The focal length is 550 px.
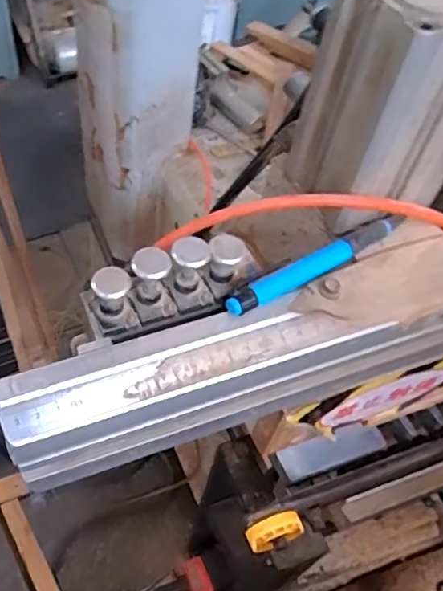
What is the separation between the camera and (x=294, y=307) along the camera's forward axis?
0.302m

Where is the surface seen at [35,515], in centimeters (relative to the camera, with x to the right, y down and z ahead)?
(-50.3, 59.5, 143.0)

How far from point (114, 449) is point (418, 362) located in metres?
0.214

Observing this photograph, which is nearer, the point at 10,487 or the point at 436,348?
the point at 436,348

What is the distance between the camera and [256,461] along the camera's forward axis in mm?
588

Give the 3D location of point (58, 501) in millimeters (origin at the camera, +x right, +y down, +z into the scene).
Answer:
(-447, 561, 1454)

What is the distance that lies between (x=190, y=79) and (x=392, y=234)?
0.584m

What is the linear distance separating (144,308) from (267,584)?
24.41 inches

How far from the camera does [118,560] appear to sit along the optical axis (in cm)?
138.4

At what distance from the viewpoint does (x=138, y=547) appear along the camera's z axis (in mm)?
1406

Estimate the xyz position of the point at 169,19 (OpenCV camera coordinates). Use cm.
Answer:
(-7.5, -37.7, 75.3)

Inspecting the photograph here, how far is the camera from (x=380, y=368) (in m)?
0.377

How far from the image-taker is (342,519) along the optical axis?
0.672 metres

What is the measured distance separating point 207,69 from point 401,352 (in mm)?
773

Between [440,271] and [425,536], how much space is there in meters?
0.828

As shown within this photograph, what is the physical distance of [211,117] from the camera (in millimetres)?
971

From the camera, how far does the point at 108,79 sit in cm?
80.5

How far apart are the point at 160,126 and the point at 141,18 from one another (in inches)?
7.00

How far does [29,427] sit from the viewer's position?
0.249 m
